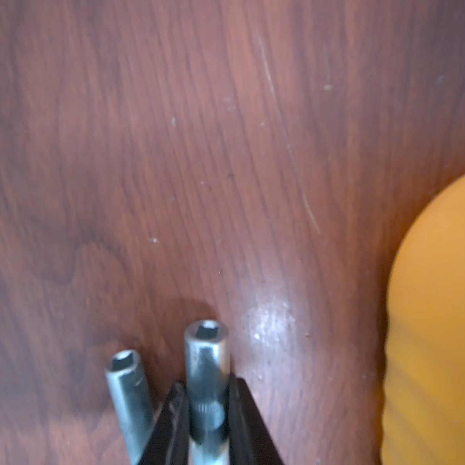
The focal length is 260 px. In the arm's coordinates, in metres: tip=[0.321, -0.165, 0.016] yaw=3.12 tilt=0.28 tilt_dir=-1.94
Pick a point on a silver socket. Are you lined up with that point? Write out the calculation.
Silver socket: at (206, 352)
Going straight down, the gripper lands at: (212, 382)
Offset right in the image ≈ -0.002 m
Offset up in the image ≈ 0.019 m
Image right, in the arm's axes = (cos(yaw), sin(yaw)) = (cos(3.12), sin(3.12)) = (-1.000, 0.022)
Image up, in the arm's axes = (-sin(yaw), cos(yaw)) = (-0.022, -1.000)
Move = offset right × image right + offset up × image up = -0.002 × (-1.000, 0.022) + 0.019 × (-0.022, -1.000) = (0.002, -0.019) m
New position = tip + move = (0.321, -0.165) + (0.002, -0.019) = (0.323, -0.184) m
Distance to move = √(0.002² + (-0.019)²) = 0.019 m
Lined up (within 0.02 m)? 0.019 < 0.02, so yes
